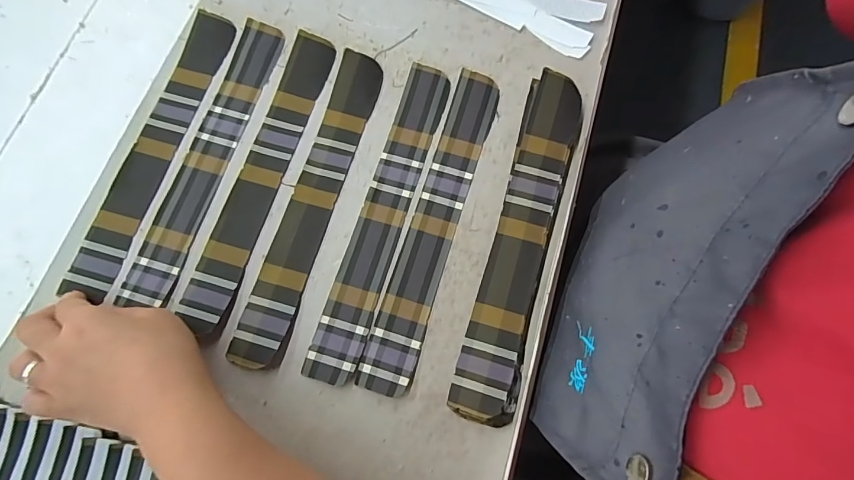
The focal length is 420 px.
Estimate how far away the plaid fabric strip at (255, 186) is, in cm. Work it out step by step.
Endpoints: (323, 40), (192, 330)
Real size ≈ 25.5 cm
Apparent size = √((323 − 192)² + (330 − 40)²) = 318 px
Depth = focal length × real size ÷ apparent size = 420 × 25.5 ÷ 318 = 33.7 cm
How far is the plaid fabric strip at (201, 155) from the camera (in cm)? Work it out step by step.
Endpoints: (272, 27), (139, 305)
Real size ≈ 25.0 cm
Apparent size = √((272 − 139)² + (305 − 27)²) = 308 px
Depth = focal length × real size ÷ apparent size = 420 × 25.0 ÷ 308 = 34.1 cm
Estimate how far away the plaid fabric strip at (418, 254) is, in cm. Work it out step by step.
Endpoints: (483, 76), (379, 393)
Real size ≈ 25.7 cm
Apparent size = √((483 − 379)² + (393 − 76)²) = 334 px
Depth = focal length × real size ÷ apparent size = 420 × 25.7 ÷ 334 = 32.3 cm
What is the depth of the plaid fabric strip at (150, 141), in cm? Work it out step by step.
Endpoints: (222, 17), (82, 292)
Real size ≈ 25.1 cm
Apparent size = √((222 − 82)² + (292 − 17)²) = 309 px
Depth = focal length × real size ÷ apparent size = 420 × 25.1 ÷ 309 = 34.1 cm
